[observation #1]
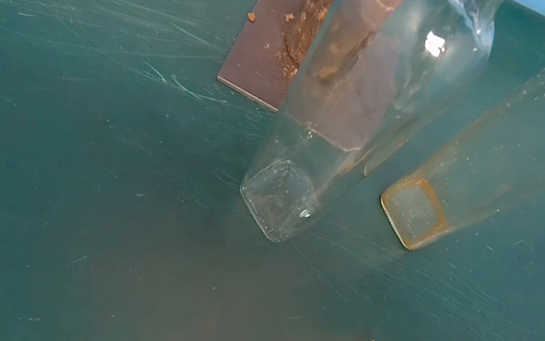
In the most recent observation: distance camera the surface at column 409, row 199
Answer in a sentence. The picture puts the surface at column 409, row 199 at a depth of 30.3 cm.
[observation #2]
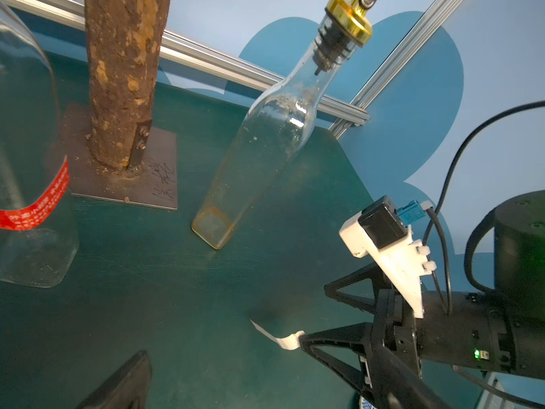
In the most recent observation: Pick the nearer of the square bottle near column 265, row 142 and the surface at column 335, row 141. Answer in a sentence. Of the square bottle near column 265, row 142 and the surface at column 335, row 141, the lower depth value goes to the square bottle near column 265, row 142.
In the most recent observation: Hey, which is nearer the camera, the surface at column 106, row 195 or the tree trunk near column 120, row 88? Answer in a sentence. Of the surface at column 106, row 195 and the tree trunk near column 120, row 88, the one in front from the camera's view is the tree trunk near column 120, row 88.
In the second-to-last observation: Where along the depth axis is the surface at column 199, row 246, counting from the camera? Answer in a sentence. The surface at column 199, row 246 is at a depth of 29.1 cm.
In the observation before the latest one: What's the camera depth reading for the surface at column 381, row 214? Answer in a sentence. From the lens, the surface at column 381, row 214 is about 33.6 cm away.
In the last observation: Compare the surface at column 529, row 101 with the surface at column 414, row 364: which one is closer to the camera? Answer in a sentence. Between the surface at column 529, row 101 and the surface at column 414, row 364, the lens is nearest to the surface at column 414, row 364.
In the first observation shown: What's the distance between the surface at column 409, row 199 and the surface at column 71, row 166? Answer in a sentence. The distance separating the surface at column 409, row 199 and the surface at column 71, row 166 is roughly 23.4 cm.
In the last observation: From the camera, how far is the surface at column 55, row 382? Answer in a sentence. Looking through the camera, the surface at column 55, row 382 is about 16.3 cm away.
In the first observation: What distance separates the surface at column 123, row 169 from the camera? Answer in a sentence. Measured from the camera, the surface at column 123, row 169 is 29.8 cm away.
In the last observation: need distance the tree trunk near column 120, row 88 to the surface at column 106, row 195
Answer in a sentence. The estimated distance from the surface at column 106, row 195 to the tree trunk near column 120, row 88 is 11.8 cm.
